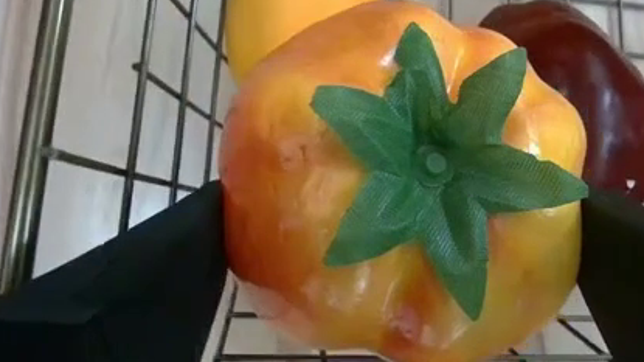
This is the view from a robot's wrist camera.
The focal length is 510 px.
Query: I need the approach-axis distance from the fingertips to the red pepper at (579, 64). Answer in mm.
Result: It's 60 mm.
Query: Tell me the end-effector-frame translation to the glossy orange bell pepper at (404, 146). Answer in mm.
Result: The fingertips need to go 4 mm to the left, 22 mm up and 17 mm back.
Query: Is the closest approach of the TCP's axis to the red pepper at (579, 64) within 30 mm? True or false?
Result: false
